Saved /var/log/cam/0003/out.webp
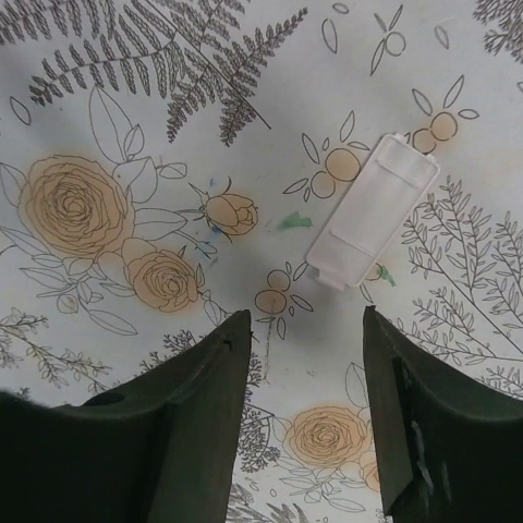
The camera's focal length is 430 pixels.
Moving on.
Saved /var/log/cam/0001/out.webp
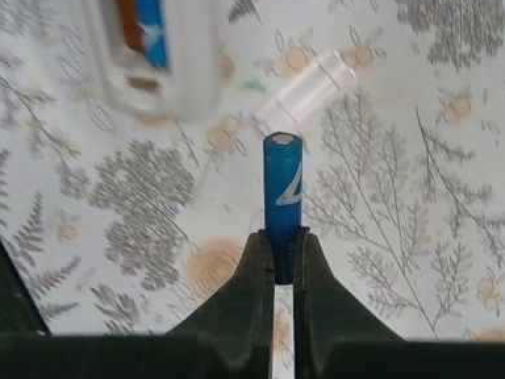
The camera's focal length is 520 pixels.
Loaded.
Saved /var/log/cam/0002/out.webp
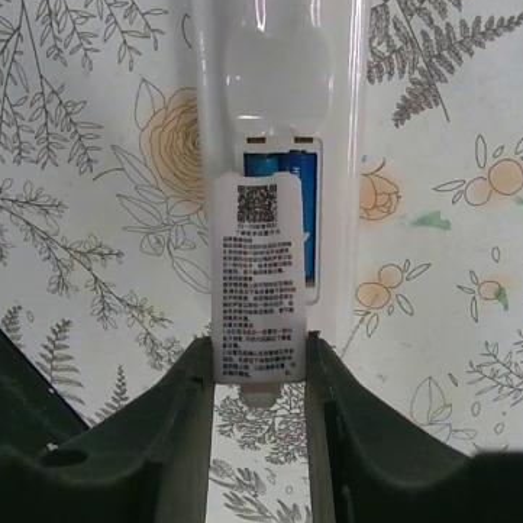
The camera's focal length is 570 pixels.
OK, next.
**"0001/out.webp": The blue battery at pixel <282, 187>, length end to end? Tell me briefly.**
4.0 centimetres, roughly.

